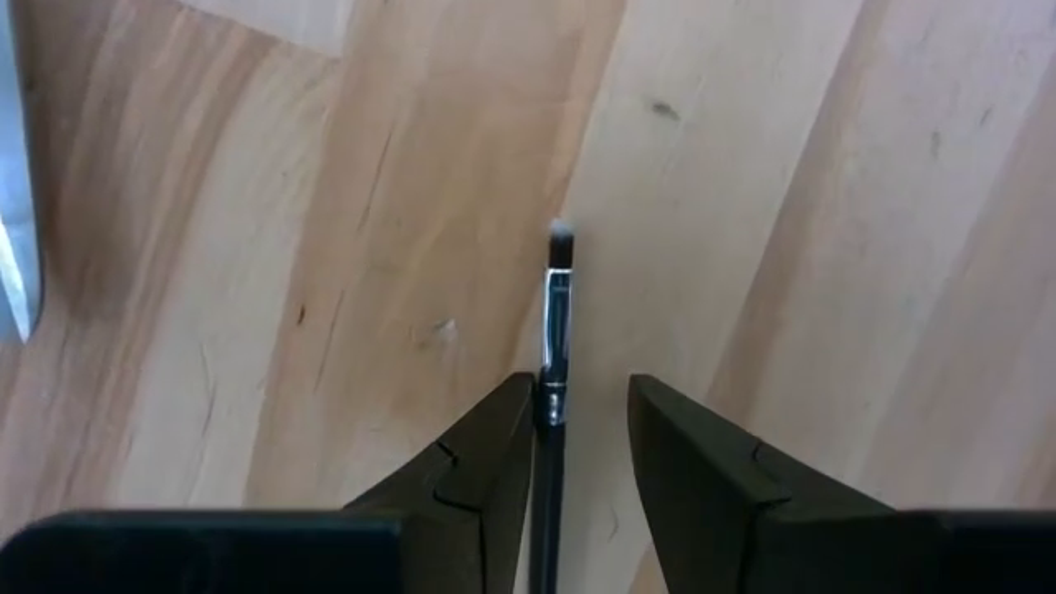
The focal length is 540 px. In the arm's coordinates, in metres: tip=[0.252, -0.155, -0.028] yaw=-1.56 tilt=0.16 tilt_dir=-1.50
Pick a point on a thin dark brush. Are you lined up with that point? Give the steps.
Thin dark brush: pixel (555, 357)
Spot straight below the gripper: (581, 395)
Offset right in the picture ~ -0.008 m
Offset up in the picture ~ 0.014 m
Picture right, in the arm's axes = (cos(yaw), sin(yaw)) = (cos(-1.56), sin(-1.56)) = (0.011, -1.000)
Picture up, in the arm's axes = (-sin(yaw), cos(yaw)) = (1.000, 0.011)
Move = offset right * picture right + offset up * picture up = -0.008 * (0.011, -1.000) + 0.014 * (1.000, 0.011) = (0.014, 0.008) m
Goal = tip + move = (0.252, -0.155) + (0.014, 0.008) = (0.266, -0.147) m
Length of the move = sqrt(0.014**2 + 0.008**2) = 0.016 m
Lined up (within 0.02 m)? 0.016 < 0.02, so yes
